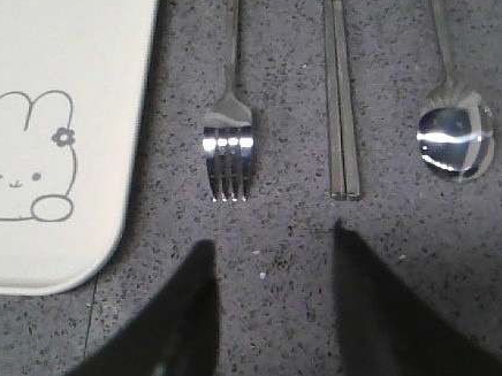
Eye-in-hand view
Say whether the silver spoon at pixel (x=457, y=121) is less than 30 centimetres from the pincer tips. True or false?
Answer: true
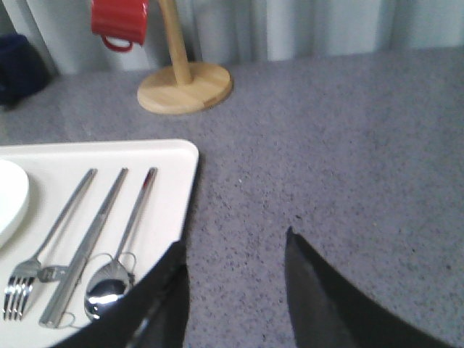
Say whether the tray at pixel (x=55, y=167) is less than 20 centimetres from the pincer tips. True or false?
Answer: false
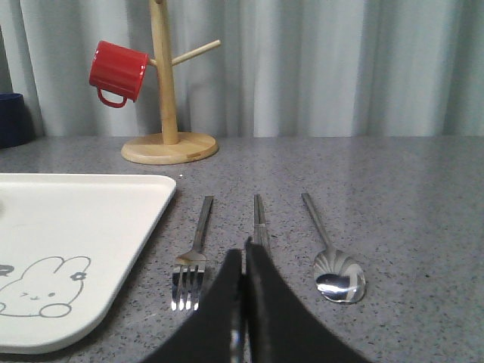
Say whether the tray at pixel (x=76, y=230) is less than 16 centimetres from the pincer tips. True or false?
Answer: false
